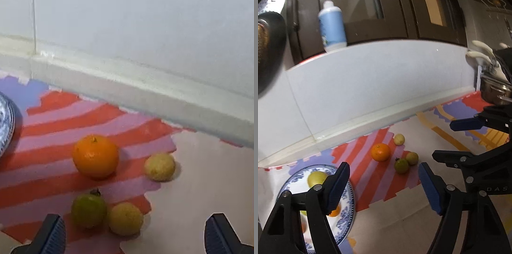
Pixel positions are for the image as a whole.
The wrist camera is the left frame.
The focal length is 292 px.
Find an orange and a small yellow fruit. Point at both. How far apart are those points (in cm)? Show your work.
Orange: at (96, 155), depth ≈ 25.2 cm
Small yellow fruit: at (158, 167), depth ≈ 26.0 cm
Gap in the image plane ≈ 5.6 cm
Depth gap = 26.0 - 25.2 = 0.8 cm
Distance = √(gap in the image plane² + depth gap²) = √(5.6² + 0.8²) = 5.7 cm
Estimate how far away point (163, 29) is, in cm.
28.5
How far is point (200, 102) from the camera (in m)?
0.31
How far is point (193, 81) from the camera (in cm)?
30.7
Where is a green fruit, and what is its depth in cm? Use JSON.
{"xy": [87, 211], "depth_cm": 21.6}
